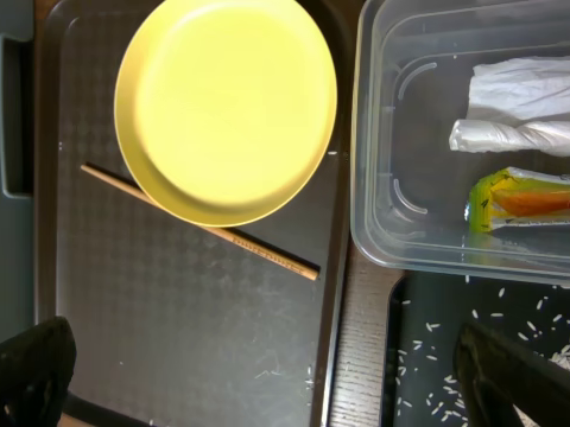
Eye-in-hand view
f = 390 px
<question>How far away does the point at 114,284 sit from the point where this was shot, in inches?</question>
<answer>About 14.1 in from the camera.</answer>
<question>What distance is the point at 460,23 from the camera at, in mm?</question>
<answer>Somewhere near 251 mm.</answer>
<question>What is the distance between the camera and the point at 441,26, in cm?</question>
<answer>That's 25.4 cm.</answer>
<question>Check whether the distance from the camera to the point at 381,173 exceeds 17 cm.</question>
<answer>Yes.</answer>
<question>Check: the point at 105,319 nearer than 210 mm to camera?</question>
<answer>No.</answer>
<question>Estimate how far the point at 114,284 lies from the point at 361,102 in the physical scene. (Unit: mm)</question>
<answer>Roughly 287 mm in a straight line.</answer>
